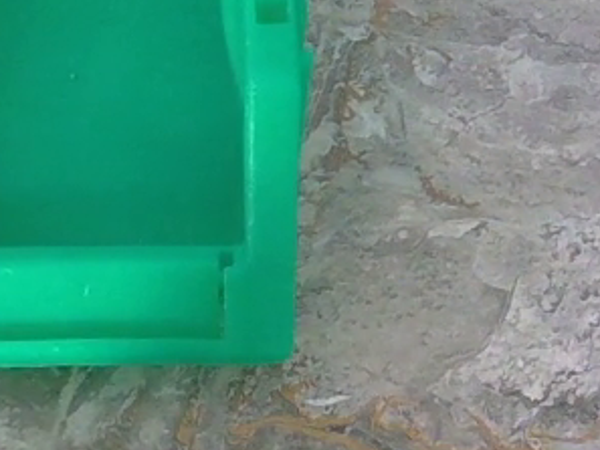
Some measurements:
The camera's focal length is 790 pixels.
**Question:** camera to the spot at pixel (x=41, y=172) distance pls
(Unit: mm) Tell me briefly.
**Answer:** From the lens, the spot at pixel (x=41, y=172) is about 217 millimetres away.

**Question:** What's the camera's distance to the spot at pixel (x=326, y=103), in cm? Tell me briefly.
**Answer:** The spot at pixel (x=326, y=103) is at a depth of 23.2 centimetres.

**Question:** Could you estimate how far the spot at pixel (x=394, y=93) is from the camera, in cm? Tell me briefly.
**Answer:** The camera is separated from the spot at pixel (x=394, y=93) by 23.4 centimetres.

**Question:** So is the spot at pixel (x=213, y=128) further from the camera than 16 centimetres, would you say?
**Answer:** yes

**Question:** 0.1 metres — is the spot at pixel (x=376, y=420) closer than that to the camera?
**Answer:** no

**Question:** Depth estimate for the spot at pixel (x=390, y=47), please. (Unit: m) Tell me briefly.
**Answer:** The camera is separated from the spot at pixel (x=390, y=47) by 0.240 metres.

